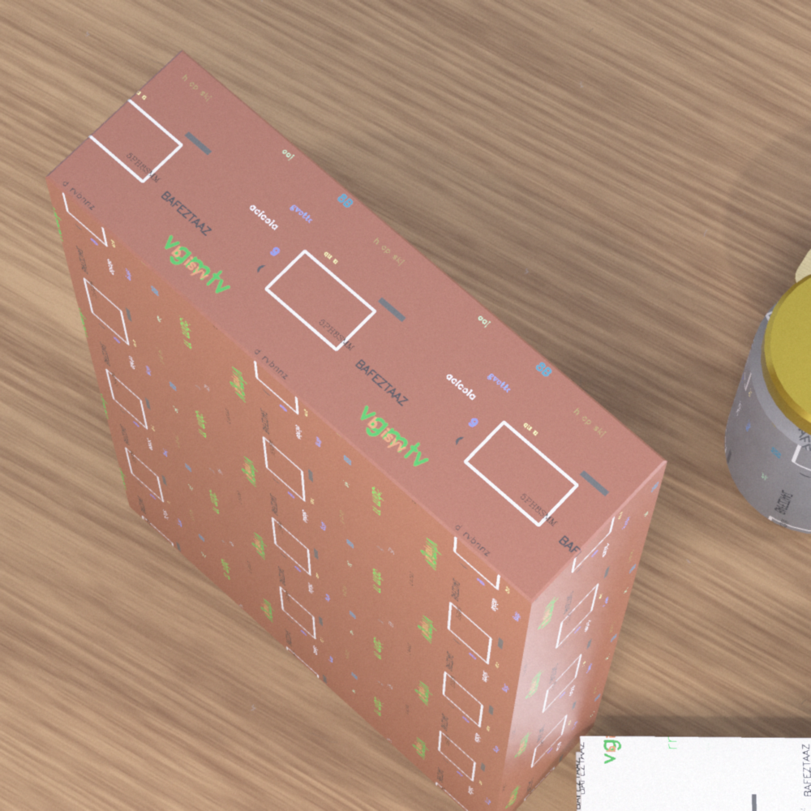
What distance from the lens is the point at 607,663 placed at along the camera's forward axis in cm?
103.4

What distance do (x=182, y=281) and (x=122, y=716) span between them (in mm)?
320

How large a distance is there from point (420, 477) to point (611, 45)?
1.468ft

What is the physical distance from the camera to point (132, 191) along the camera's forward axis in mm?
864

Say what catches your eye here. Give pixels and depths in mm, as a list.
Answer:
- box (351, 439): 837 mm

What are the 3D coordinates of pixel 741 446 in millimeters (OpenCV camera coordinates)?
(133, 16, 1125)

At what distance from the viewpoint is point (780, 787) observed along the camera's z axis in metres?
1.092

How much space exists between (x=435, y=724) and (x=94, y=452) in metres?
0.213

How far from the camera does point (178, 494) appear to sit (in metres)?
1.069

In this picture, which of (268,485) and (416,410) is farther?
(268,485)

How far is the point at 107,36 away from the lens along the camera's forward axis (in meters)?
1.234

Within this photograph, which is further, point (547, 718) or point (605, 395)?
point (605, 395)

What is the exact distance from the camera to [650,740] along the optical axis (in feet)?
3.602

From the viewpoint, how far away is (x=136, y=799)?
1.115 metres

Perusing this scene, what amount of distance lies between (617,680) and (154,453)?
217 mm

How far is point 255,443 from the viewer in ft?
3.022

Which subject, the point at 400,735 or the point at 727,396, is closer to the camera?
the point at 400,735

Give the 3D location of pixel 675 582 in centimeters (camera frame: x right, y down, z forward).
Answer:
(10.9, 7.1, 114.9)
